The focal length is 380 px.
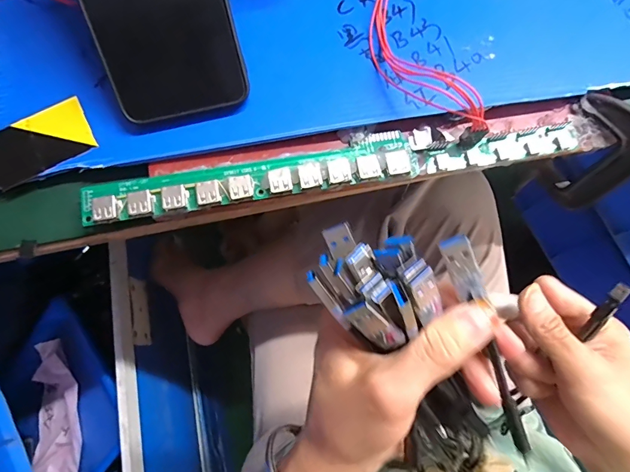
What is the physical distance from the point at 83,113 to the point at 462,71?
0.243 m

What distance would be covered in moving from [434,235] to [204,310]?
0.316 metres

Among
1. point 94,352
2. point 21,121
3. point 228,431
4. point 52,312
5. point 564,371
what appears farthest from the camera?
point 228,431

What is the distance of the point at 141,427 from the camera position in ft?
1.474

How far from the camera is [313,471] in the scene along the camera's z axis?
17.6 cm

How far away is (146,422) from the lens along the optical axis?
1.513 feet

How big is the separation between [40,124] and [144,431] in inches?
14.70

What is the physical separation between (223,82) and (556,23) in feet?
0.776

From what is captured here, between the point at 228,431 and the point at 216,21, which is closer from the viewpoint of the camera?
the point at 216,21

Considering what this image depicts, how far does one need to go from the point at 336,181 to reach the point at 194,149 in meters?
0.091

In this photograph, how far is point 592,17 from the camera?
0.269 m

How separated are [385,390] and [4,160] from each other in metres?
0.261

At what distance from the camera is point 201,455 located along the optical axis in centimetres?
63.2

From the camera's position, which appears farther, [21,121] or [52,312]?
[52,312]

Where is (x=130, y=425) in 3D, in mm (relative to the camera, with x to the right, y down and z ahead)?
(-209, 215, 428)

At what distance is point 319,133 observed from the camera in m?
0.242

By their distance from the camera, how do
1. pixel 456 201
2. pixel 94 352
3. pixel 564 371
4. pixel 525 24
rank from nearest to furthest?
pixel 564 371, pixel 525 24, pixel 456 201, pixel 94 352

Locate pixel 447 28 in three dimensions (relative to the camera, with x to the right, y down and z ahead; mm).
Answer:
(90, -140, 256)

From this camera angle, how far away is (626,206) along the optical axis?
50.9cm

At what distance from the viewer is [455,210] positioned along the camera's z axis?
0.368m

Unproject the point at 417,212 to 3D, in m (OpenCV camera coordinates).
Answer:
(0.103, -0.024, 0.375)

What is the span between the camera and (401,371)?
0.496 ft

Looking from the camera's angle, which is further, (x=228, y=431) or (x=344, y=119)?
(x=228, y=431)
